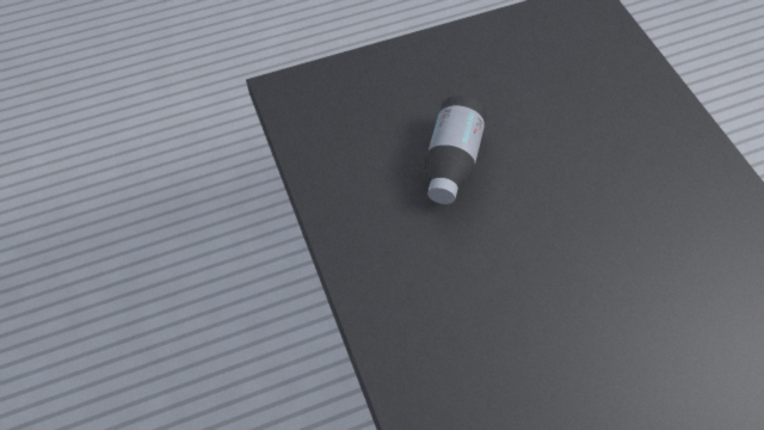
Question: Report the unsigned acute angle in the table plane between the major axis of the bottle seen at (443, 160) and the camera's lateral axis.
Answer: 75 degrees.

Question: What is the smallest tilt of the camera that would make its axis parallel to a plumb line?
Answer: 31 degrees.

